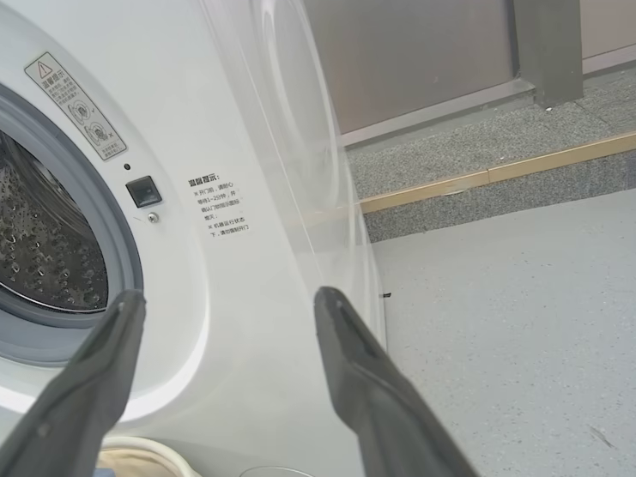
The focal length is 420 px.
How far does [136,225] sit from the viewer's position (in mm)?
316

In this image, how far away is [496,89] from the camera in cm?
111.0

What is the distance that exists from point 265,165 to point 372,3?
87.8 cm

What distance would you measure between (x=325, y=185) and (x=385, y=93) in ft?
2.365

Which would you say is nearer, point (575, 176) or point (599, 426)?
point (599, 426)

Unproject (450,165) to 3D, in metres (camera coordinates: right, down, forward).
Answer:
(0.277, -0.158, 0.986)

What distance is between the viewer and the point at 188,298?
1.154 ft

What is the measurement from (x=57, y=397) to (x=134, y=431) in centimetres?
45.9

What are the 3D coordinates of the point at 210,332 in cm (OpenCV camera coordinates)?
(-9.1, 8.0, 34.6)

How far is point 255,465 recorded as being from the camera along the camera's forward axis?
451 millimetres

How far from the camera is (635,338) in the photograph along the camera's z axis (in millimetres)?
659

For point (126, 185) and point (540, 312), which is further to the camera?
point (540, 312)

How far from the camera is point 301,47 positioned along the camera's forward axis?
1.626ft

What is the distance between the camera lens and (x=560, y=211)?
938 mm

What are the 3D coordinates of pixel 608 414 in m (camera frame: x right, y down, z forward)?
(0.346, 0.214, 0.576)

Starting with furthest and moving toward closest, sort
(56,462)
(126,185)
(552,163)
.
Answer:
(552,163) > (126,185) > (56,462)

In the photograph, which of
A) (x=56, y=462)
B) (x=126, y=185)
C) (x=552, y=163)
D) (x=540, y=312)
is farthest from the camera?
(x=552, y=163)

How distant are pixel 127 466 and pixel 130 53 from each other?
450 millimetres

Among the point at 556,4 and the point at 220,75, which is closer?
the point at 220,75

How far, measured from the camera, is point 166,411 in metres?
0.418

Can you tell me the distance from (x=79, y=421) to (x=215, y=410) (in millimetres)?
375

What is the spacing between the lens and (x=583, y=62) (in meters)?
1.063

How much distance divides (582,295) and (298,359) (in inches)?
22.79
